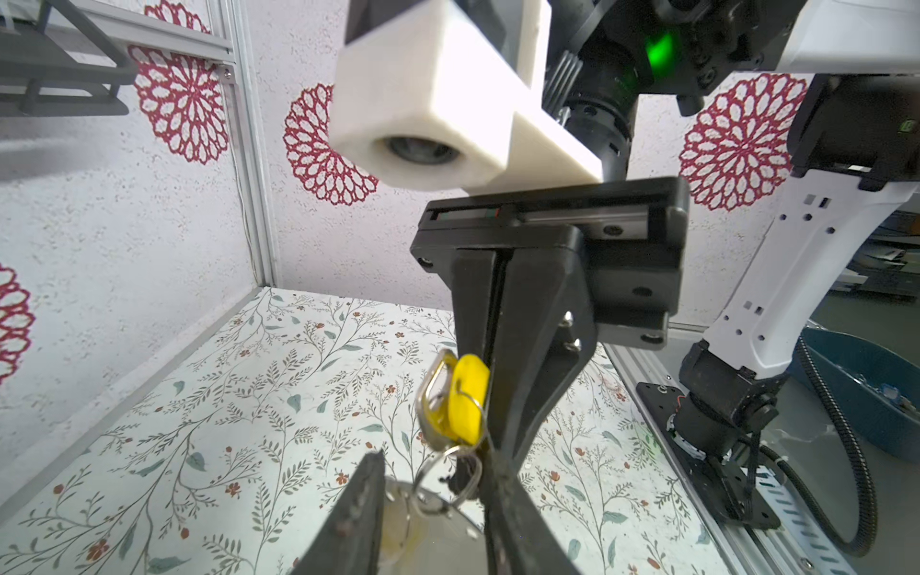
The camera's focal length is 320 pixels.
If a spotlight sweeping sideways lit the green lamp located at (659, 47) first and then the yellow key located at (465, 398), which way was it moving, left or right? left
Would the camera flash's light be weaker by the time it reached the green lamp located at (659, 47) than at the yellow key located at (465, 398)? yes
If the green lamp located at (659, 47) slid sideways at a constant speed, which way, right or left, would get it out of the photo sooner? right
